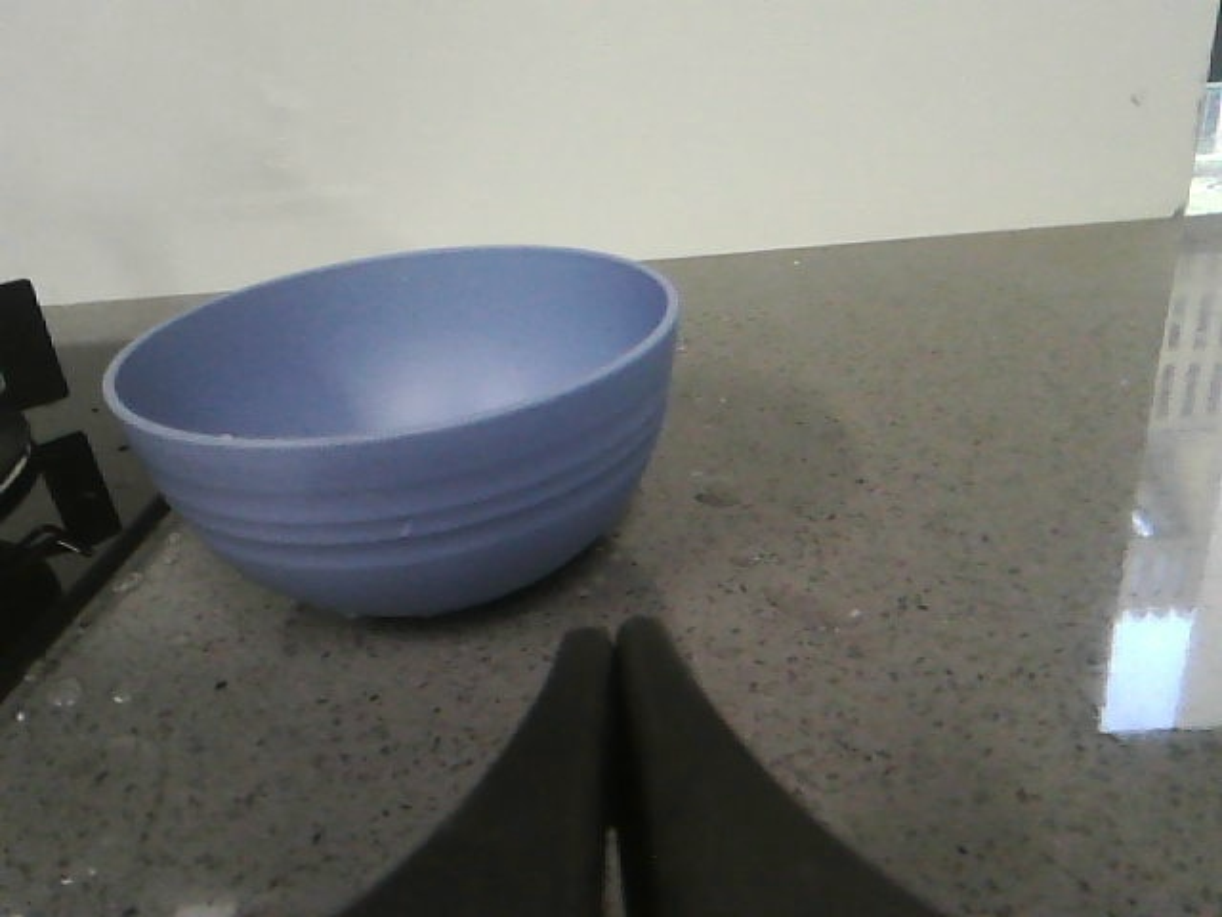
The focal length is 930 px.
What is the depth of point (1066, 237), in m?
0.515
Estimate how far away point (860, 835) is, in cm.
17.9
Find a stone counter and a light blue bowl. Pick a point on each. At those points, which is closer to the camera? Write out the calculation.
Stone counter: at (915, 480), depth ~ 29.6 cm
Light blue bowl: at (411, 430), depth ~ 18.7 cm
Depths: 18.7 < 29.6
Closer to the camera: light blue bowl
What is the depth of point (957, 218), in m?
0.559
